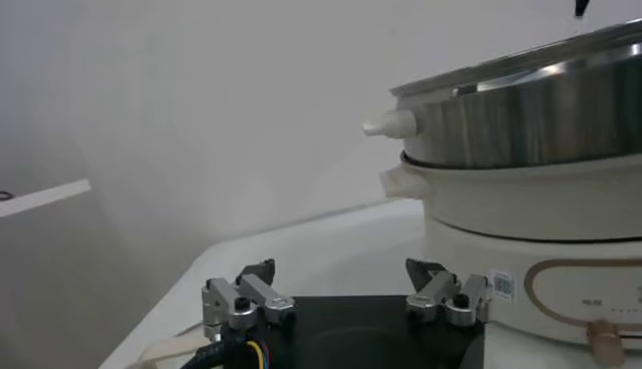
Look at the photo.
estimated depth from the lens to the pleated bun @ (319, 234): can't see any pleated bun
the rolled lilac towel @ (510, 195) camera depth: not in this picture
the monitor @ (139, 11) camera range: not in frame
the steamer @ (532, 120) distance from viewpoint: 20.4 cm
